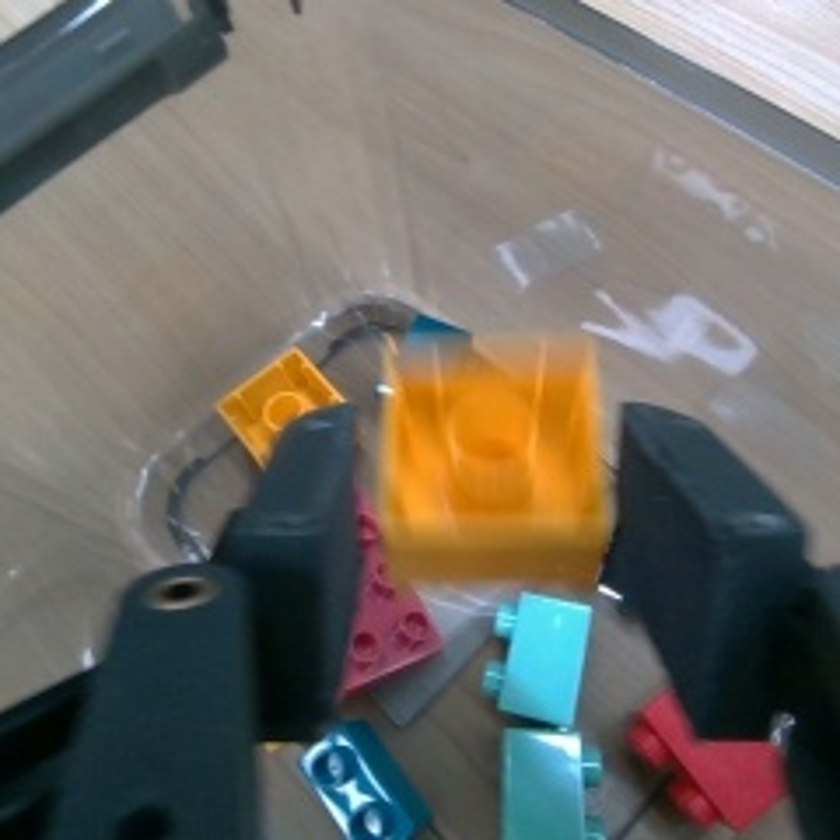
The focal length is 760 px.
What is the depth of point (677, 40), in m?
0.315
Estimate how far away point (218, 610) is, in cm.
6.4
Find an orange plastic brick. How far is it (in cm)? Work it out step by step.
Position in the image: (288, 390)
Edges: (239, 434), (319, 371)
Apparent size = √((319 - 239)² + (434 - 371)²) = 102 px
Actual size ≈ 3.1 cm
Depth = focal length × actual size / apparent size = 760 × 3.1 / 102 = 23.1 cm
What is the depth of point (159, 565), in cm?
24.1
